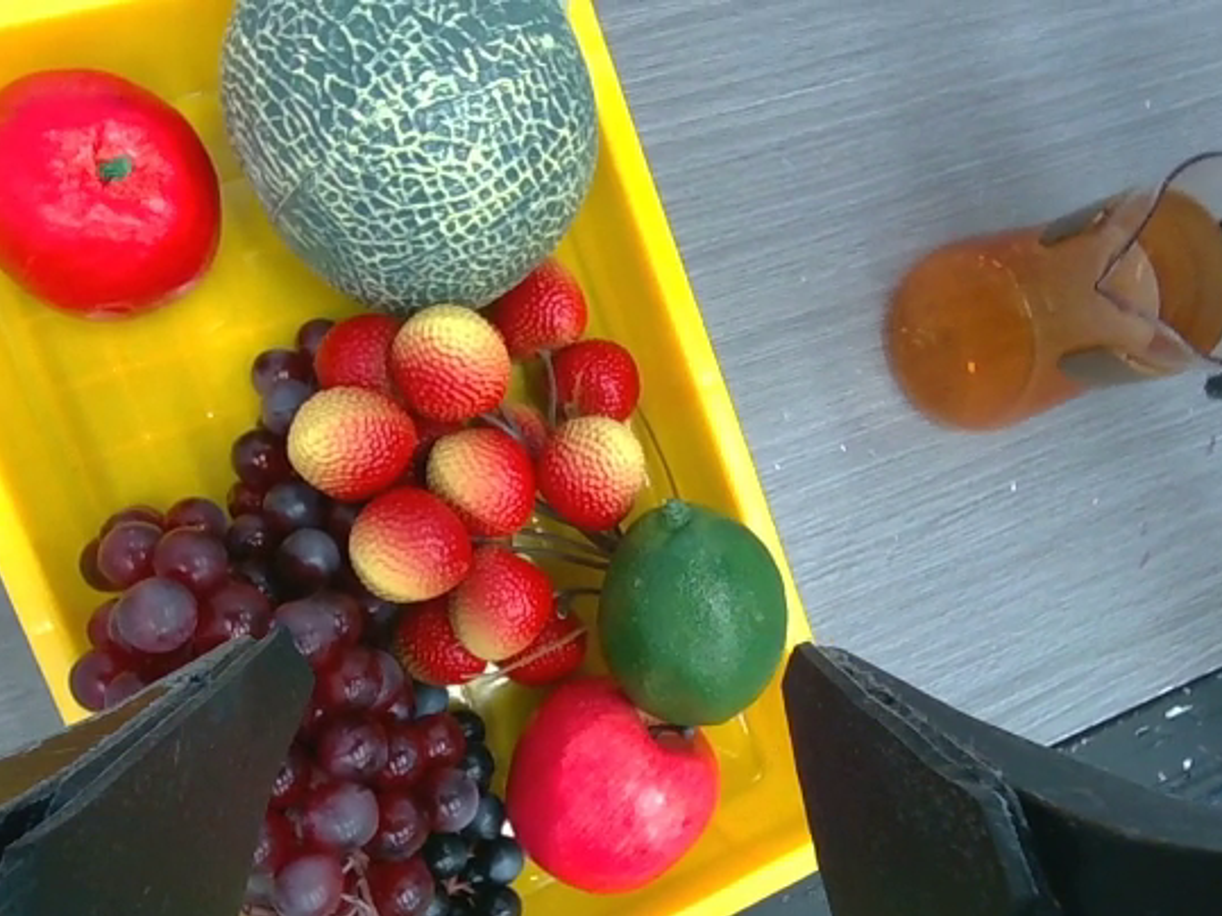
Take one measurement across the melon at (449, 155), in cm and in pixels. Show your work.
True size ≈ 10.8 cm
Endpoints: (239, 155), (595, 155)
Size in pixels = 595 - 239 = 356 px
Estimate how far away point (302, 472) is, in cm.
28.0
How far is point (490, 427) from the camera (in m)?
0.313
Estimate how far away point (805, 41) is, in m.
0.399
